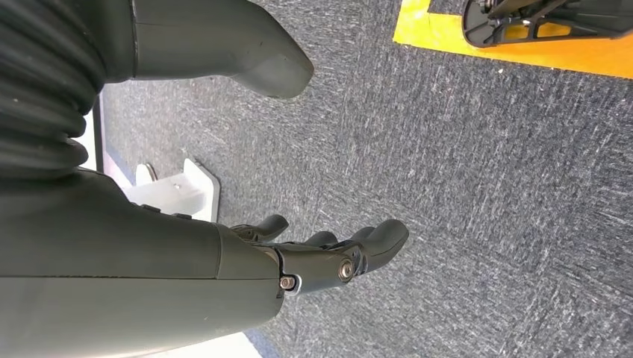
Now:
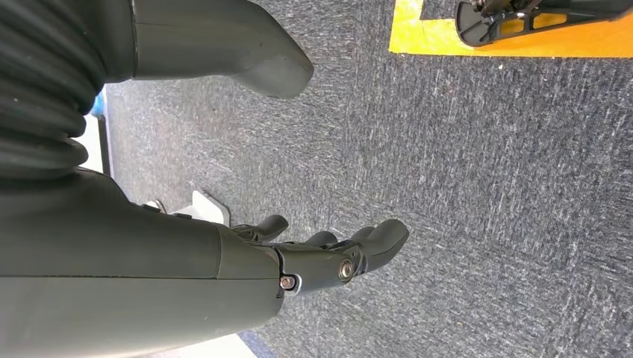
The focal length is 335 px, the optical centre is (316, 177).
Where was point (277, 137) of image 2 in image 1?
[273, 114]
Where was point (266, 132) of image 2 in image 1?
[262, 108]
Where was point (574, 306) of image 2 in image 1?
[537, 307]
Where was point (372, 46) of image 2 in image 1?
[376, 33]
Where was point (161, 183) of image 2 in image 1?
[153, 146]
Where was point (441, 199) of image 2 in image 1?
[428, 194]
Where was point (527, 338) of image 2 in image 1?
[491, 331]
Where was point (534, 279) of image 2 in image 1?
[505, 278]
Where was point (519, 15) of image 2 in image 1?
[525, 22]
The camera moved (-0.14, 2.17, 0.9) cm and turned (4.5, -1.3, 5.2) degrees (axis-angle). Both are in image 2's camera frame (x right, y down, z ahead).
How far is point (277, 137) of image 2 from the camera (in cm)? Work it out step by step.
Match in image 1: (273, 114)
Lens distortion: small
Corrected for the turn = (273, 114) rotated by (-4.5, 1.3, -5.2) degrees = (277, 145)
Parallax in y = 145 − 137 = 8 px, too small to triangulate
Depth by eye ≈ 93.0 cm
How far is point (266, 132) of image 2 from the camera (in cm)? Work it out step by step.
Match in image 1: (262, 108)
Lens distortion: small
Corrected for the turn = (262, 108) rotated by (-4.5, 1.3, -5.2) degrees = (266, 140)
Parallax in y = 140 − 132 = 8 px, too small to triangulate
Depth by eye ≈ 96.1 cm
